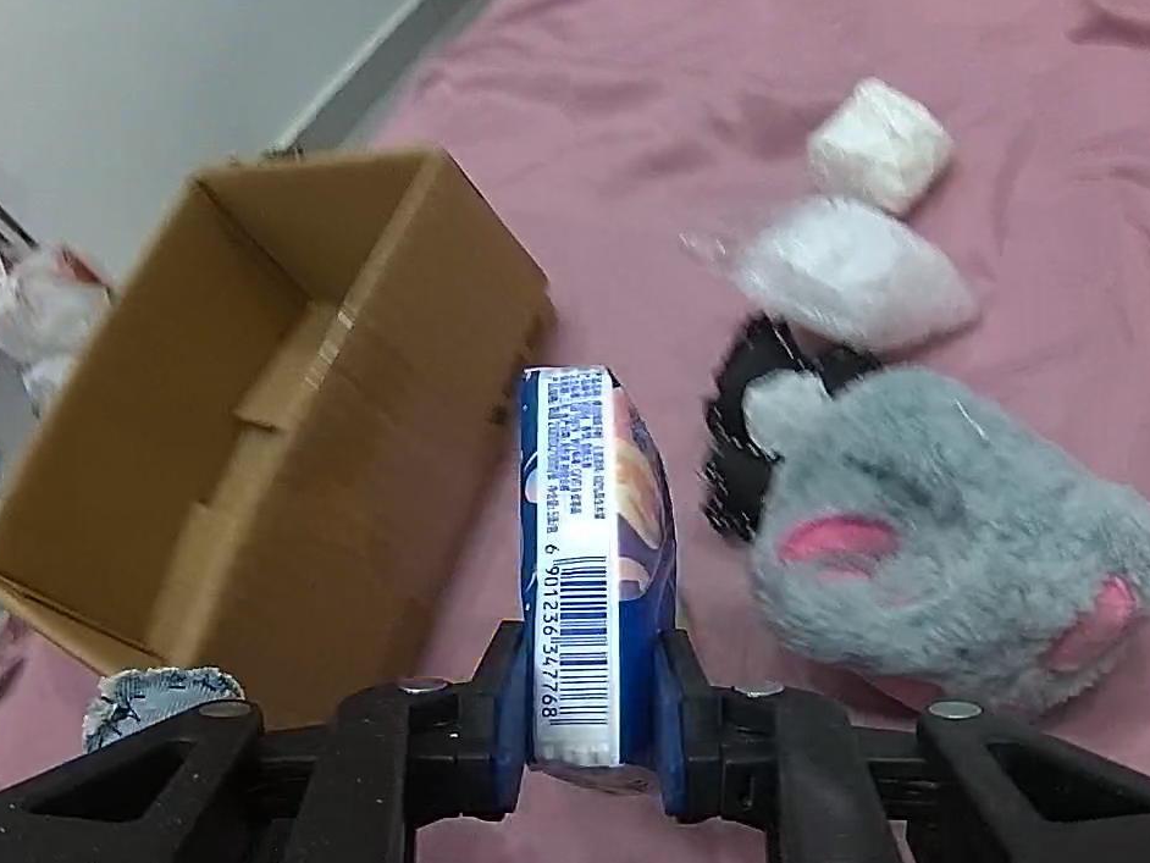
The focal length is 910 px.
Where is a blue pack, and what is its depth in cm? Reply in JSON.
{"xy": [587, 563], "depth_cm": 13.4}
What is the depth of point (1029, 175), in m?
0.292
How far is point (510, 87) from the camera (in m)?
0.460
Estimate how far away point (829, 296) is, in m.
0.266
